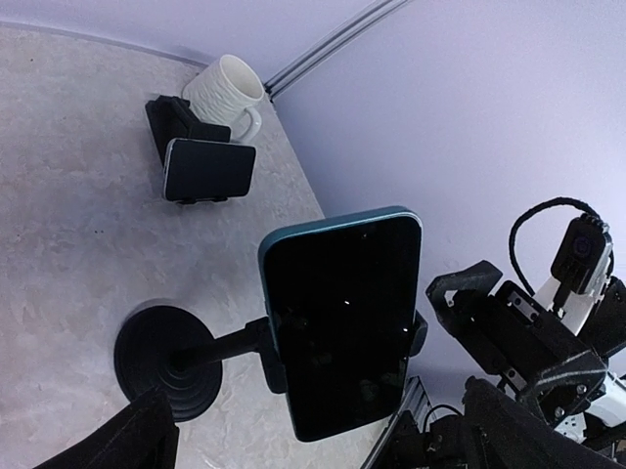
Operator: Camera-to-spot at pixel [92, 370] range?
1: 23.1 centimetres
2: 6.1 centimetres
3: 44.9 centimetres
4: 11.9 centimetres
Robot: 1
Operator: Camera-to-spot at pixel [556, 38] range?
1: 22.0 centimetres
2: 15.2 centimetres
3: 31.8 centimetres
4: 46.0 centimetres
Robot: 4
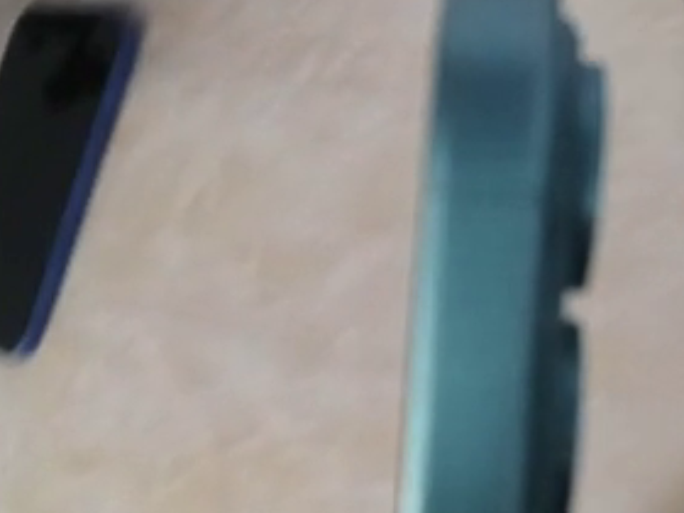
Operator: Camera-to-spot at pixel [152, 79] range?
1: 48.7 centimetres
2: 100.5 centimetres
Robot: 1
Operator: Camera-to-spot at pixel [328, 301] range?
1: 41.2 centimetres
2: 6.6 centimetres
3: 12.1 centimetres
4: 22.3 centimetres
Robot: 1
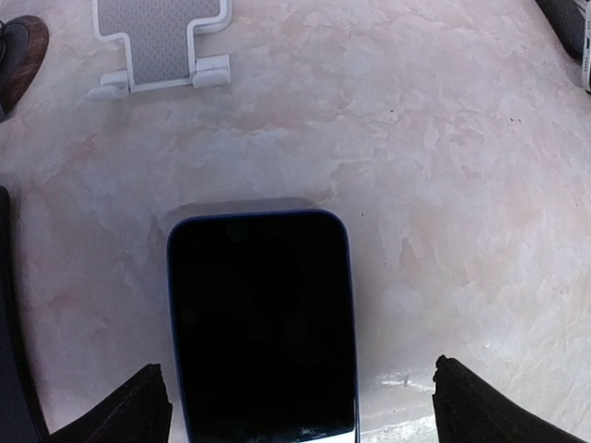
Operator: Camera-to-spot at pixel [239, 61] range?
1: 29.3 centimetres
2: 114.0 centimetres
3: 14.8 centimetres
4: 57.7 centimetres
Robot: 3
Operator: Camera-to-spot at pixel [347, 209] range?
1: 13.9 centimetres
2: 21.0 centimetres
Robot: 1
